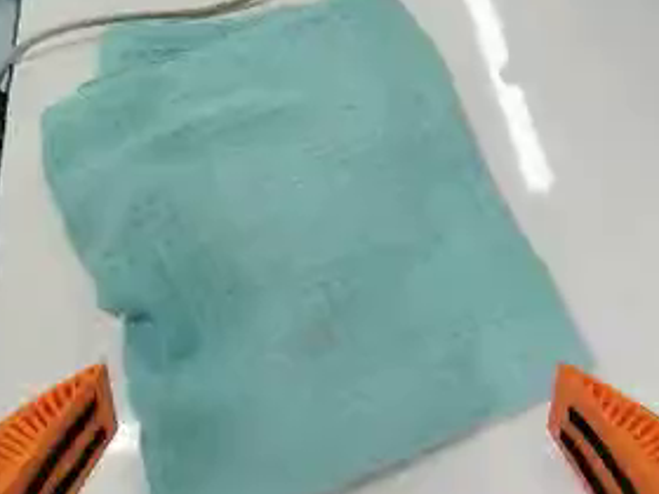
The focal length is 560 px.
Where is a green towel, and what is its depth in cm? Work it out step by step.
Location: (318, 274)
Edges: (102, 303), (491, 181)
Span in pixels = √((491 − 102)² + (303 − 181)²) = 408 px
Physical span ≈ 17.3 cm
Depth = focal length × physical span / span in pixels = 560 × 17.3 / 408 = 23.7 cm
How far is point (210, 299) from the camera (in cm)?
21.9
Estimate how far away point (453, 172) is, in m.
0.249
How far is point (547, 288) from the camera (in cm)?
23.5
